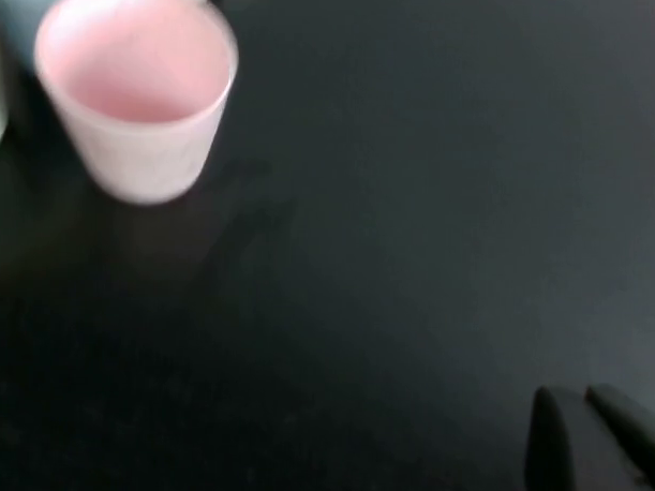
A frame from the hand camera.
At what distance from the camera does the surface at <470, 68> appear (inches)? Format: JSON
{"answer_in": 15.1}
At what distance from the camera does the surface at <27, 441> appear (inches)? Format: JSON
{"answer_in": 10.2}
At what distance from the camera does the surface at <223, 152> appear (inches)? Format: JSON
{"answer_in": 12.7}
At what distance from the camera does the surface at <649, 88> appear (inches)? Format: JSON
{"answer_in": 16.2}
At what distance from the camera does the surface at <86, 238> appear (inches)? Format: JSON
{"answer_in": 11.5}
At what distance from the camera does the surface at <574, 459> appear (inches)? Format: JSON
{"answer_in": 3.5}
